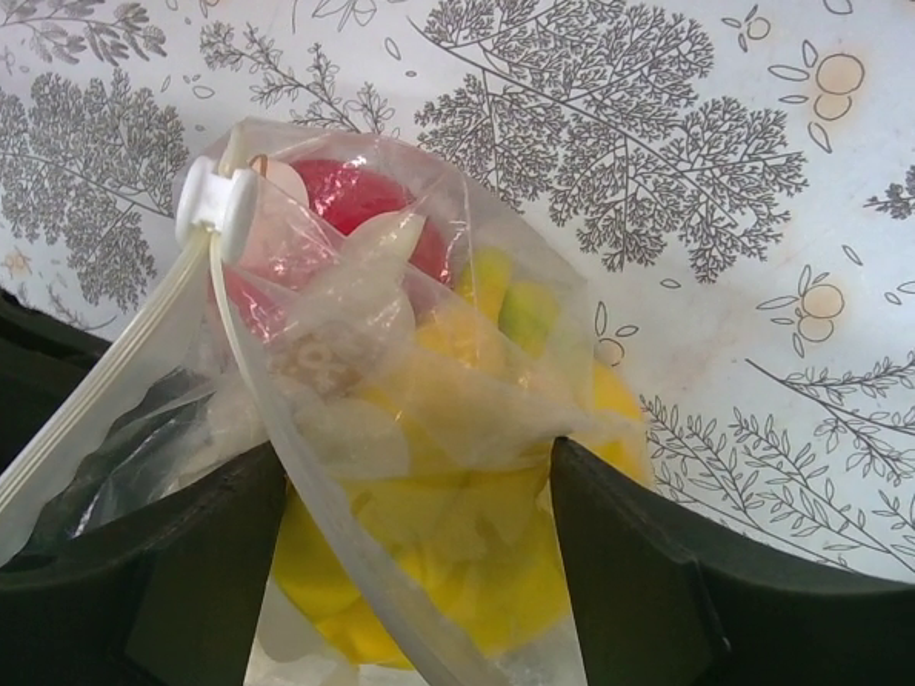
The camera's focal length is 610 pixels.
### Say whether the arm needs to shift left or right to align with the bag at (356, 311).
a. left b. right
a. left

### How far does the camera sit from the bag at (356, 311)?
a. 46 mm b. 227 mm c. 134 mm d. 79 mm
c. 134 mm

